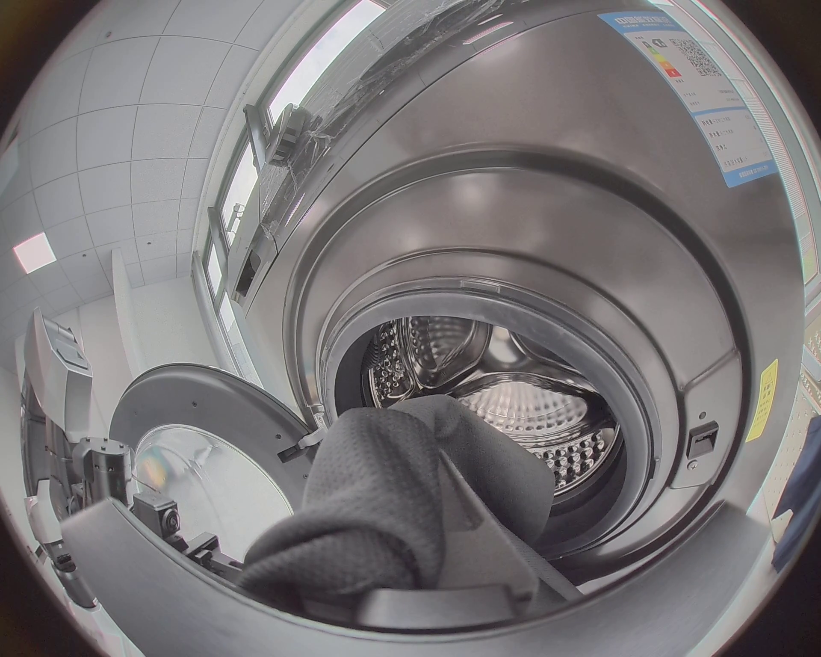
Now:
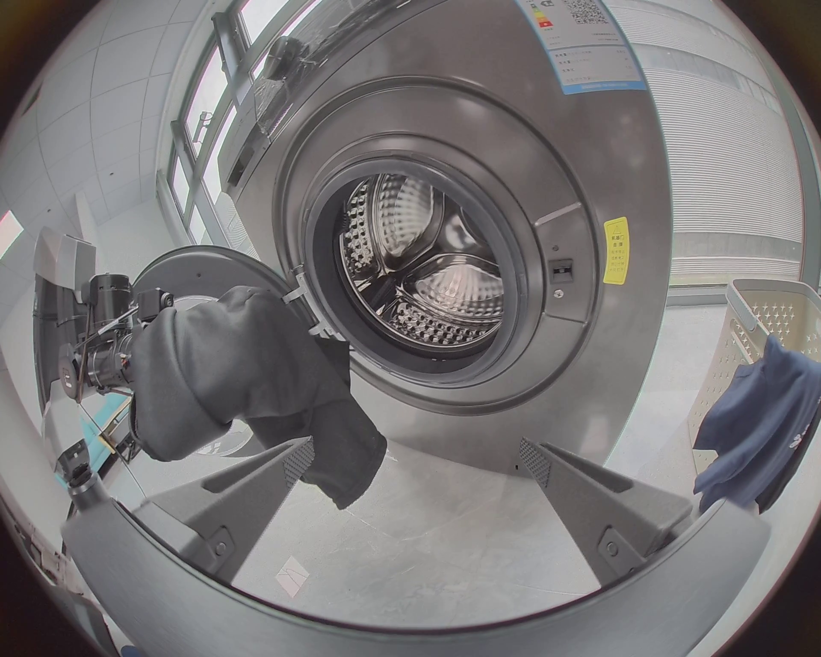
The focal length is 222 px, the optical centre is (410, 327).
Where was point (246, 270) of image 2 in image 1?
[249, 407]
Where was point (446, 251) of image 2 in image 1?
[494, 368]
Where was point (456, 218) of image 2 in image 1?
[504, 330]
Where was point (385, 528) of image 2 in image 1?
out of view
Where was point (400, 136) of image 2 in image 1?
[474, 252]
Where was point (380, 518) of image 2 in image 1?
out of view
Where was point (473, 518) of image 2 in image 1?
out of view
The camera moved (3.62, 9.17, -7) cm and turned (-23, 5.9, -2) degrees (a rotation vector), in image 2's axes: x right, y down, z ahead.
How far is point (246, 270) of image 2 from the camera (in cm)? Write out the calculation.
Match in image 1: (249, 407)
Lens distortion: too large to triangulate
Depth by eye ≈ 30.7 cm
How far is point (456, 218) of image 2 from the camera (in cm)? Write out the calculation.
Match in image 1: (504, 330)
Lens distortion: too large to triangulate
Depth by eye ≈ 45.0 cm
